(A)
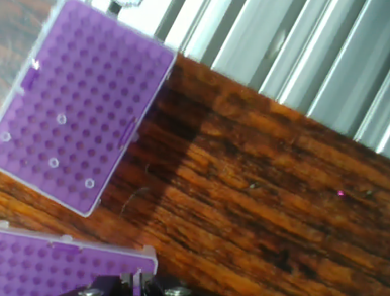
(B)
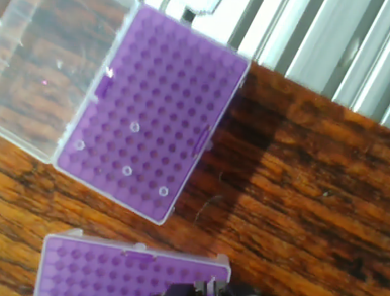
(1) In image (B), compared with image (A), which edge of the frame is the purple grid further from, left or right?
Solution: Left.
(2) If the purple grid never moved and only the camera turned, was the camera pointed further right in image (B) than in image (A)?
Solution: No.
